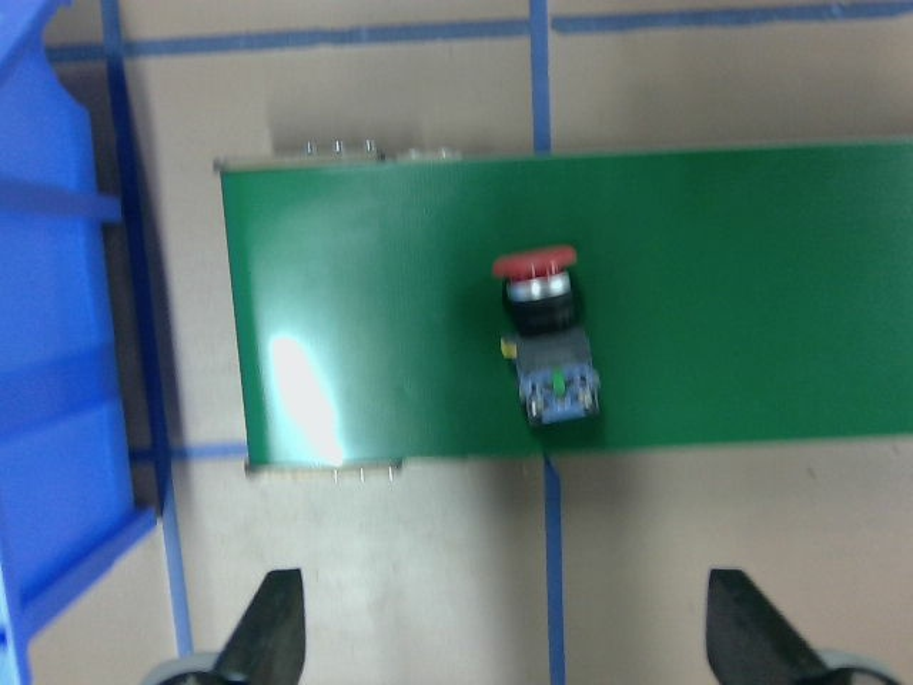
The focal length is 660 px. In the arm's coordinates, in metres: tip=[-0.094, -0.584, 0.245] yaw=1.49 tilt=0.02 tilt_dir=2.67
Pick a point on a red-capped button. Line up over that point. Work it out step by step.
Red-capped button: pixel (549, 260)
Going straight down, the gripper lands at: (485, 425)
Offset right in the image ≈ 0.032 m
Offset up in the image ≈ 0.082 m
Image right, in the arm's axes = (cos(yaw), sin(yaw)) = (cos(1.49), sin(1.49)) = (0.081, 0.997)
Image up, in the arm's axes = (-sin(yaw), cos(yaw)) = (-0.997, 0.081)
Move = offset right × image right + offset up × image up = 0.032 × (0.081, 0.997) + 0.082 × (-0.997, 0.081) = (-0.079, 0.039) m
Goal = tip + move = (-0.094, -0.584) + (-0.079, 0.039) = (-0.173, -0.545) m
Distance to move = √((-0.079)² + 0.039²) = 0.088 m
Already lined up (within 0.02 m)? 0.088 ≥ 0.02, so no
